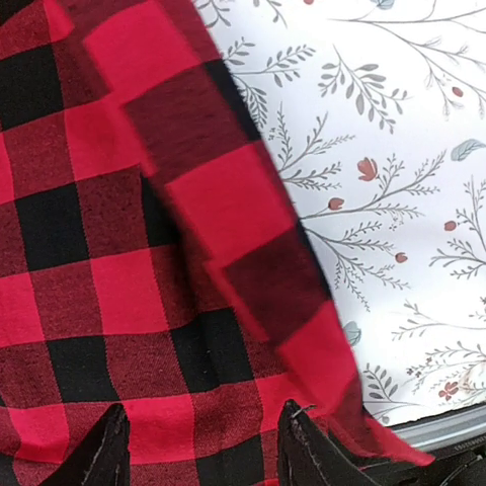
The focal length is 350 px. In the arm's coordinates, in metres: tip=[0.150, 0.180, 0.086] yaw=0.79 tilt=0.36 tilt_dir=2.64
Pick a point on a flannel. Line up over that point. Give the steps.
Flannel: at (85, 218)
Spot straight below the gripper: (217, 333)
Gap right in the picture ≈ -0.065 m
Gap up in the picture ≈ 0.059 m
Picture right, in the arm's axes = (cos(yaw), sin(yaw)) = (cos(0.79), sin(0.79)) = (0.704, 0.710)
Picture up, in the arm's axes = (-sin(yaw), cos(yaw)) = (-0.710, 0.704)
Move = gap right × picture right + gap up × picture up = -0.065 × (0.704, 0.710) + 0.059 × (-0.710, 0.704) = (-0.088, -0.005) m
Goal = tip + move = (0.150, 0.180) + (-0.088, -0.005) = (0.062, 0.175) m
Length of the move = √((-0.088)² + (-0.005)²) = 0.088 m
Lined up before the move (within 0.02 m)? 0.088 ≥ 0.02, so no
